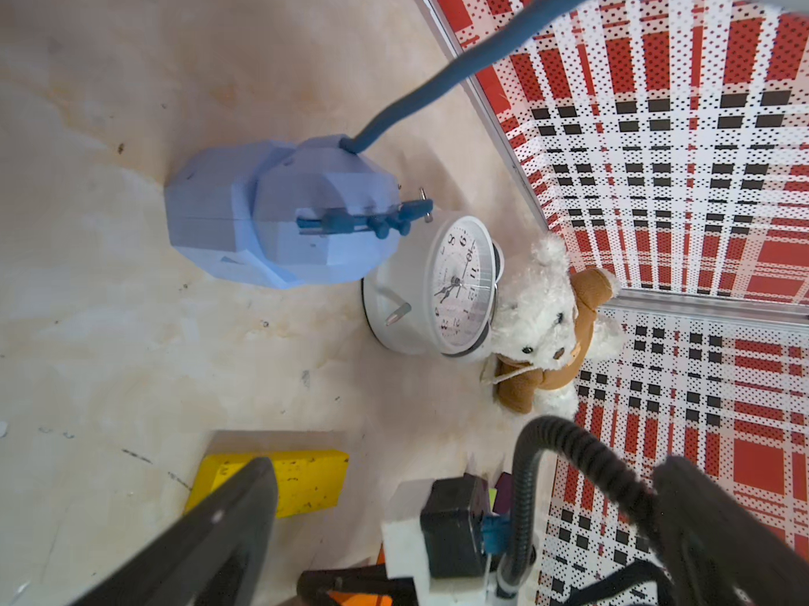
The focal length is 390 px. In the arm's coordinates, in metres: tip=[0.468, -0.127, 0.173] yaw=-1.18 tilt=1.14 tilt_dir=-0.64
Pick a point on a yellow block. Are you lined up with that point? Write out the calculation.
Yellow block: pixel (310, 472)
Where the gripper would land if lowered straight down: (151, 387)
Offset right in the image ≈ 0.074 m
Offset up in the image ≈ -0.064 m
Image right, in the arm's axes = (cos(yaw), sin(yaw)) = (cos(-1.18), sin(-1.18)) = (0.381, -0.925)
Image up, in the arm's axes = (-sin(yaw), cos(yaw)) = (0.925, 0.381)
Move = offset right × image right + offset up × image up = 0.074 × (0.381, -0.925) + (-0.064) × (0.925, 0.381) = (-0.031, -0.093) m
New position = tip + move = (0.468, -0.127) + (-0.031, -0.093) = (0.437, -0.220) m
Length of the move = √((-0.031)² + (-0.093)²) = 0.098 m
Lined up (within 0.02 m)? 0.098 ≥ 0.02, so no
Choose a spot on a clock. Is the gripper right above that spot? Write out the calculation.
Clock: pixel (429, 294)
Where the gripper would land if lowered straight down: (151, 387)
Offset right in the image ≈ 0.130 m
Offset up in the image ≈ 0.031 m
Image right, in the arm's axes = (cos(yaw), sin(yaw)) = (cos(-1.18), sin(-1.18)) = (0.381, -0.925)
Image up, in the arm's axes = (-sin(yaw), cos(yaw)) = (0.925, 0.381)
Move = offset right × image right + offset up × image up = 0.130 × (0.381, -0.925) + 0.031 × (0.925, 0.381) = (0.078, -0.108) m
New position = tip + move = (0.468, -0.127) + (0.078, -0.108) = (0.546, -0.235) m
Length of the move = √(0.078² + (-0.108)²) = 0.133 m
Lined up (within 0.02 m)? 0.133 ≥ 0.02, so no
